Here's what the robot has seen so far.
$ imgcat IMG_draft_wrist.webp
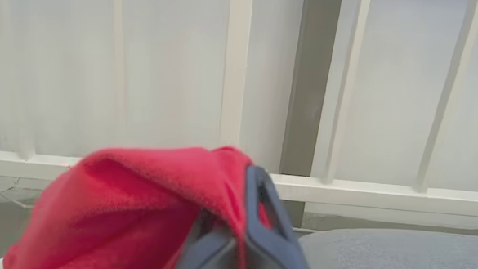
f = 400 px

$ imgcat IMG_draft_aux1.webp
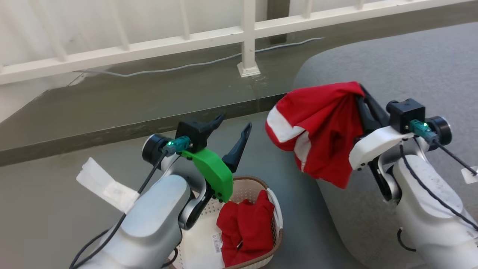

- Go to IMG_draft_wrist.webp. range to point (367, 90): 96 centimetres
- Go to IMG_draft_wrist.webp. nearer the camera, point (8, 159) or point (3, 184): point (8, 159)
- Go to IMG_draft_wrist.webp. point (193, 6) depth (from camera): 90 centimetres
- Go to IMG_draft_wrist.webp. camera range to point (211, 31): 92 centimetres
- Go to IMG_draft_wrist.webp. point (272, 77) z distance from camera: 97 centimetres
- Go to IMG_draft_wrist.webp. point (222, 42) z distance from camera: 92 centimetres
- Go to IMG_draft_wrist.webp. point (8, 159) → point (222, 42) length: 51 centimetres
